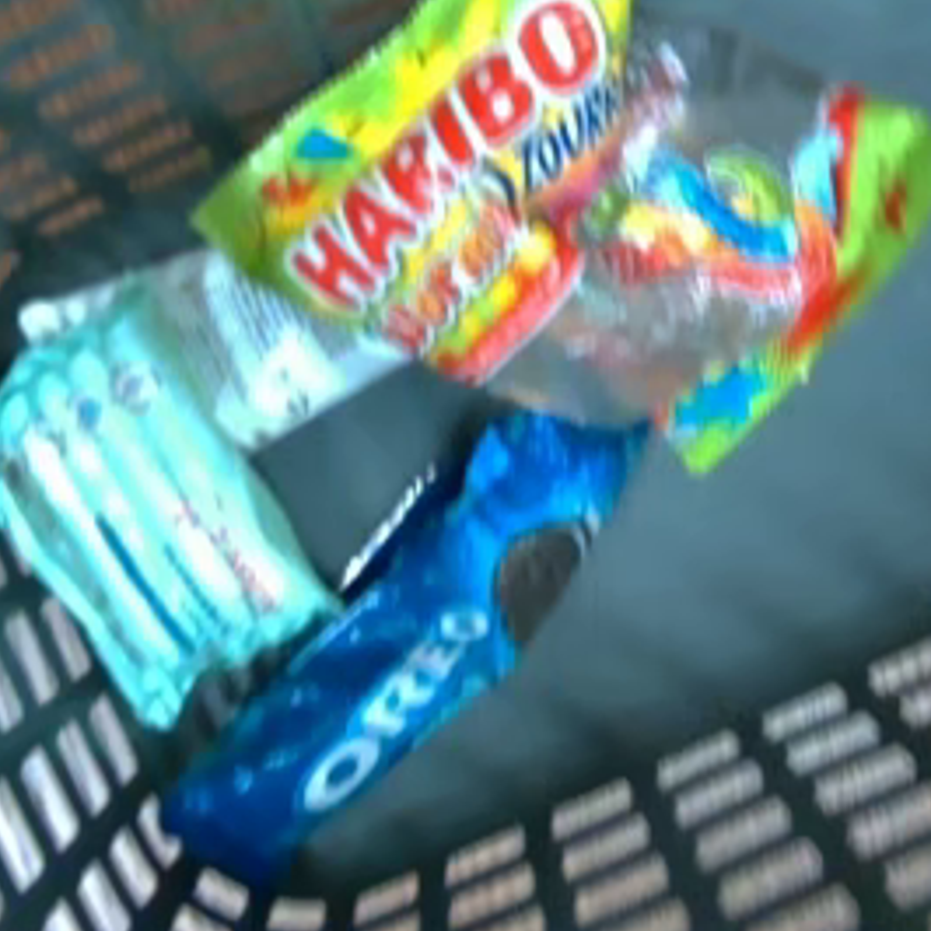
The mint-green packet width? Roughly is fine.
7 cm

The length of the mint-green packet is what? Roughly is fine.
11 cm

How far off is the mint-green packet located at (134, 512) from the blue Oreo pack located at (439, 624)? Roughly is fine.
10 cm

